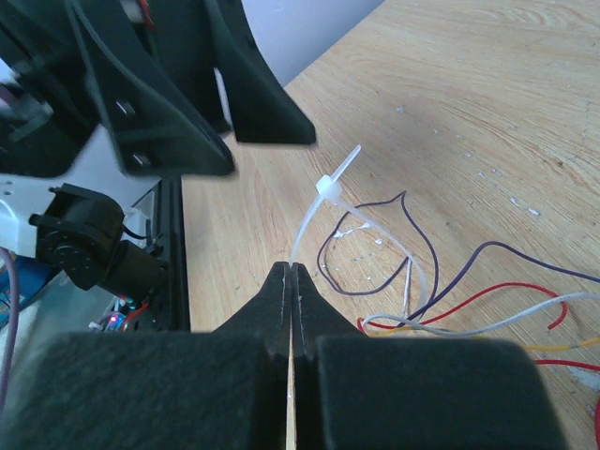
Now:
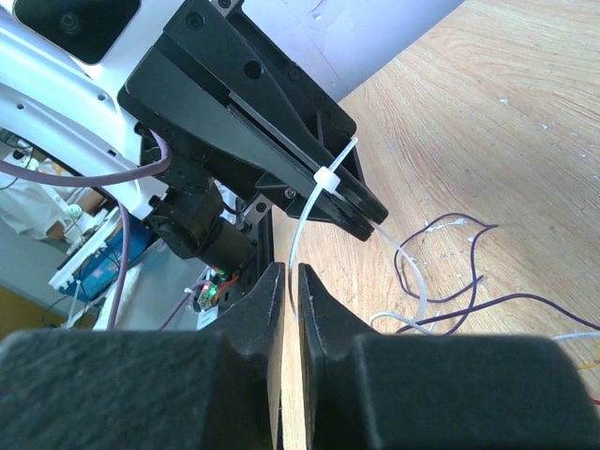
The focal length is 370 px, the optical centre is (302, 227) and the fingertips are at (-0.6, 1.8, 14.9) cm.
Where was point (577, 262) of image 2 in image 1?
[471, 253]
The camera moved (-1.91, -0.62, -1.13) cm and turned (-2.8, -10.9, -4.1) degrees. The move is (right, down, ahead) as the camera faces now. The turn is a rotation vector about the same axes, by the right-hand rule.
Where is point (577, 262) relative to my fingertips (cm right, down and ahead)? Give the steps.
Same point in image 1: (471, 253)
Lens distortion: small, but the shift is too small to rely on once the turn is undone
Depth by eye: about 23.4 cm
Right of the camera: about 17.7 cm
Down from the camera: about 2.2 cm
Offset = (right, down, depth) - fingertips = (17.7, 2.2, 23.4) - (-0.6, 1.8, 14.9) = (18.3, 0.4, 8.5) cm
Between the fingers? no
